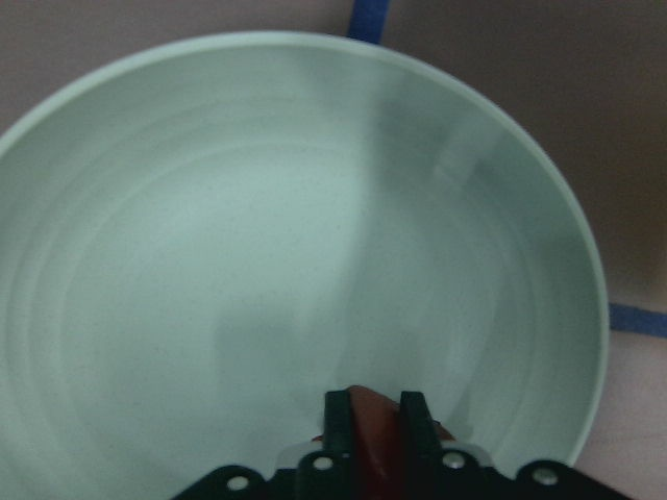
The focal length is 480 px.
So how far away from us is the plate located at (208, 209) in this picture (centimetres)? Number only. 15.8
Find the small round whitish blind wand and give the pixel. no small round whitish blind wand visible
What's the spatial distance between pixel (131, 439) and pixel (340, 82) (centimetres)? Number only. 14.4
